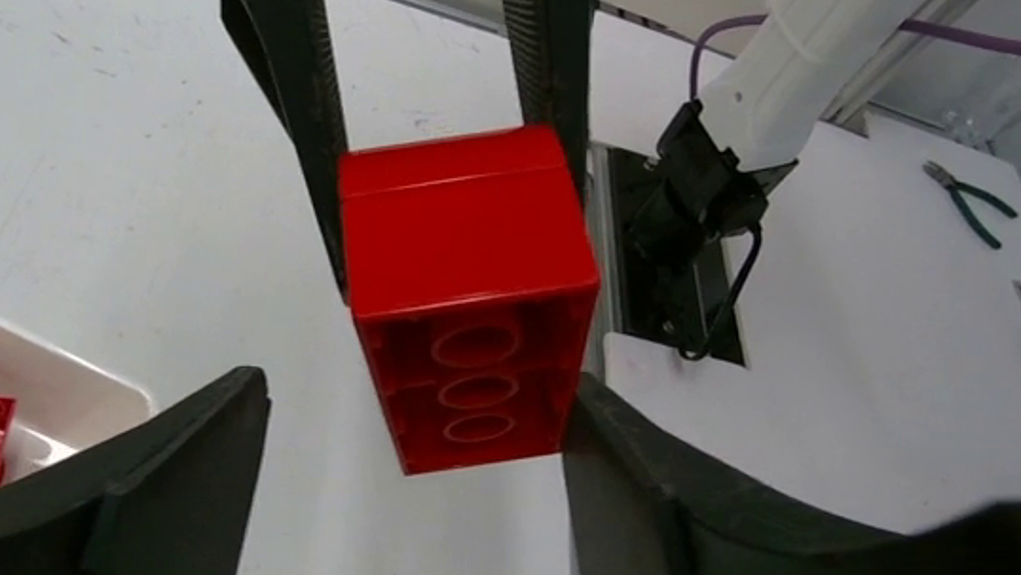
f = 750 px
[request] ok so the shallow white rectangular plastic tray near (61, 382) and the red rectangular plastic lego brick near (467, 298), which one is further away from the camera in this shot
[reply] The shallow white rectangular plastic tray.
